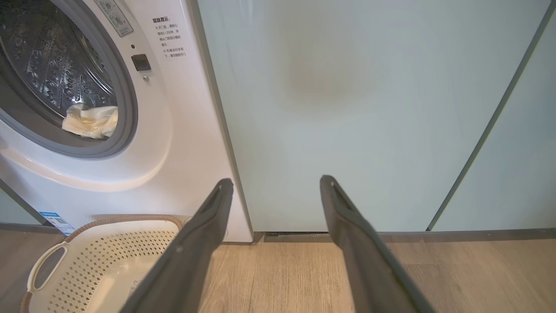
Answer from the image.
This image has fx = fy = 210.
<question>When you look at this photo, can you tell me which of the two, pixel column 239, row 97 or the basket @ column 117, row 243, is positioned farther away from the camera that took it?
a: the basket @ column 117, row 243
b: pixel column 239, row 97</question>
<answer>a: the basket @ column 117, row 243</answer>
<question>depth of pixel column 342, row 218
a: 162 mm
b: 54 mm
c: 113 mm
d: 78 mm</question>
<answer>d: 78 mm</answer>
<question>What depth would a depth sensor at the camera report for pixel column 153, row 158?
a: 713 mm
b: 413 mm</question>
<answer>b: 413 mm</answer>
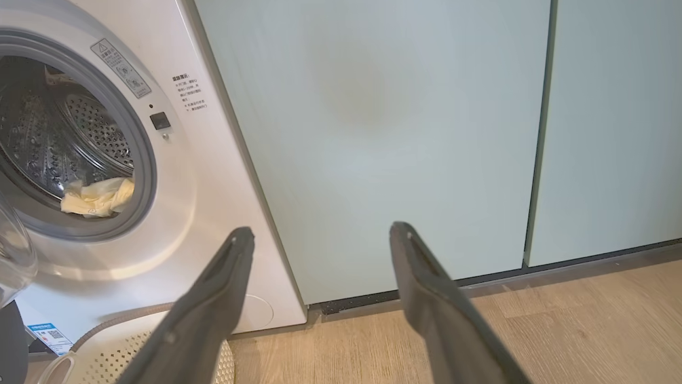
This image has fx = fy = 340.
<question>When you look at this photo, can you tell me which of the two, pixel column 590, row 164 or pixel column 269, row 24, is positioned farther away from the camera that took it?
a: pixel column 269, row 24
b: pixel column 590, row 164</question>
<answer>b: pixel column 590, row 164</answer>
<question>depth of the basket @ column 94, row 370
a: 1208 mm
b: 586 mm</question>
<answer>b: 586 mm</answer>
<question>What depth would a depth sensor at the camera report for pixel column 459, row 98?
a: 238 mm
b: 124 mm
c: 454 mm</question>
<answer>c: 454 mm</answer>
